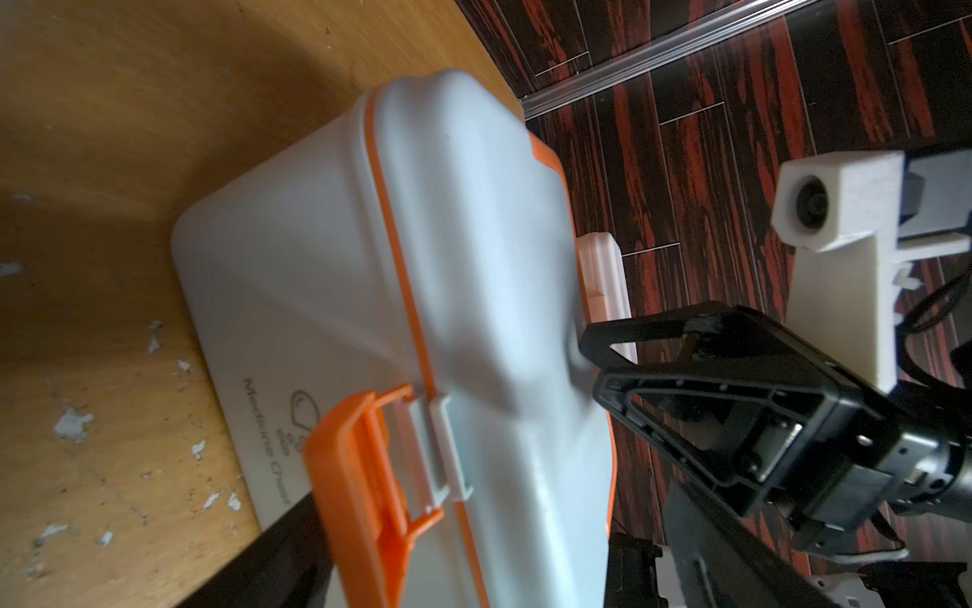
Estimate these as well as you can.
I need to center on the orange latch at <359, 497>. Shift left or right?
left
